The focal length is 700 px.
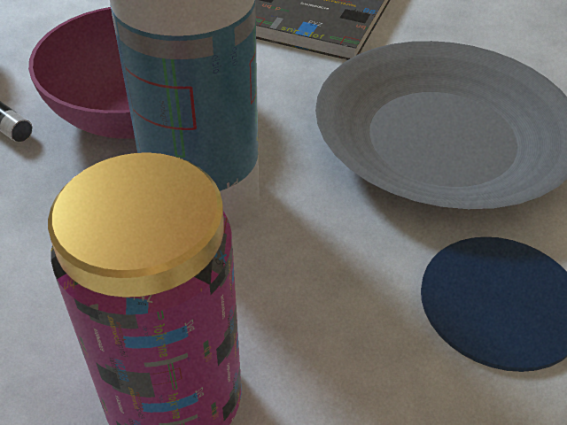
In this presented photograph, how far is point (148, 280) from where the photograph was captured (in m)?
0.248

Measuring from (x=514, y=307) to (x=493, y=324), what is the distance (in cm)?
1.9

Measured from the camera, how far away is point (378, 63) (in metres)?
0.557

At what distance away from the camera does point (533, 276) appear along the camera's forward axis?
427 millimetres

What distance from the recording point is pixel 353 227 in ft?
1.506

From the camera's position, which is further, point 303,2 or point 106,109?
point 303,2

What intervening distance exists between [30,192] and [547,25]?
1.537 feet

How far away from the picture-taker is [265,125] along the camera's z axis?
1.743 feet

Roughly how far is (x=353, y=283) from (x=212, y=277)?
175mm

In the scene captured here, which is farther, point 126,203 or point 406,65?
point 406,65

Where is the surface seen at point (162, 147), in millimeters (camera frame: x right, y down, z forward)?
(-69, -37, 399)

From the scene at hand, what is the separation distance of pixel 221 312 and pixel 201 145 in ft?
0.443

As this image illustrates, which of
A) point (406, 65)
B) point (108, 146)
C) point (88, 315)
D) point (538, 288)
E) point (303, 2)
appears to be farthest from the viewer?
point (303, 2)

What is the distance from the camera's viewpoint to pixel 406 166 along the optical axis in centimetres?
49.5

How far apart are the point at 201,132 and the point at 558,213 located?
0.249 metres

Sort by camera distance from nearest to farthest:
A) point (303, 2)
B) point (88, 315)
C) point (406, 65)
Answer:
1. point (88, 315)
2. point (406, 65)
3. point (303, 2)

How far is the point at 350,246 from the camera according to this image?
44.8 cm

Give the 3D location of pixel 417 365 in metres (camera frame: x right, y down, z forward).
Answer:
(0.075, 0.085, 0.388)

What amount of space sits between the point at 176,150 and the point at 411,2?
14.12 inches

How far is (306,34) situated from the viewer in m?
0.593

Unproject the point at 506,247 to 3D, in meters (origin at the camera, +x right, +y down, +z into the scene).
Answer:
(0.142, 0.022, 0.444)

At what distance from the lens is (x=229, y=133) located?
1.304ft

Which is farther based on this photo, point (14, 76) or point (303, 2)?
point (303, 2)
